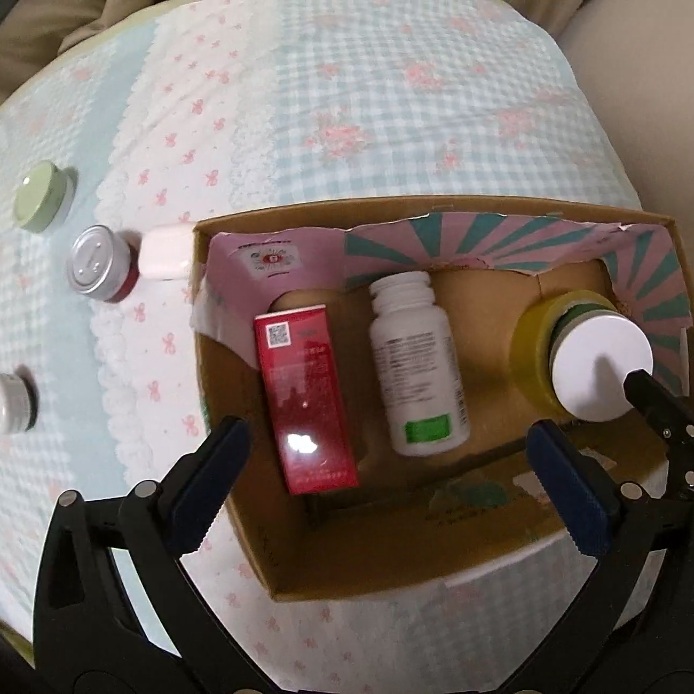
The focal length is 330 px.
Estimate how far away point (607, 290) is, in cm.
24.9
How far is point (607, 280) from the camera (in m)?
0.251
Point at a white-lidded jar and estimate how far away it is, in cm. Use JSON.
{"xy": [411, 333], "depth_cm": 17.5}
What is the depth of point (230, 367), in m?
0.131
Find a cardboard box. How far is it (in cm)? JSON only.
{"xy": [417, 523], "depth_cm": 15.8}
